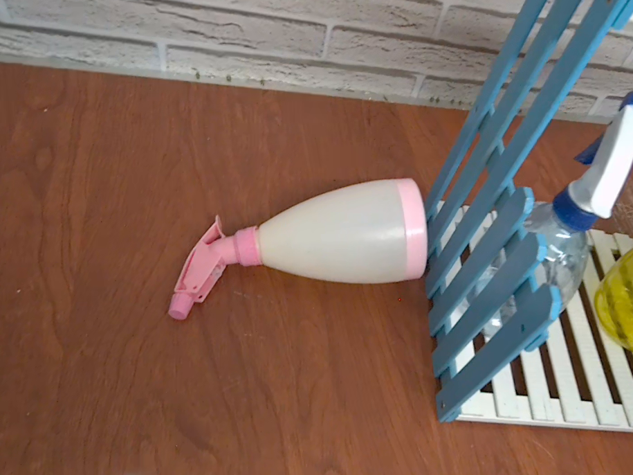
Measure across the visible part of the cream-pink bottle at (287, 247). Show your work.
Physical size ≈ 19.8 cm
Endpoints: (183, 266), (426, 224)
Apparent size = √((426 - 183)² + (266 - 224)²) = 247 px
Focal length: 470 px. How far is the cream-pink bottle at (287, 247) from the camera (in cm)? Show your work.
Distance = focal length · physical size / apparent size = 470 · 19.8 / 247 = 37.7 cm
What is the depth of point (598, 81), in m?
0.697
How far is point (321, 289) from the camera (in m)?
0.412
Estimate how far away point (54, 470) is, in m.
0.290
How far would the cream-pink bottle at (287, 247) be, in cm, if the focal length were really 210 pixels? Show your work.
Distance = focal length · physical size / apparent size = 210 · 19.8 / 247 = 16.8 cm
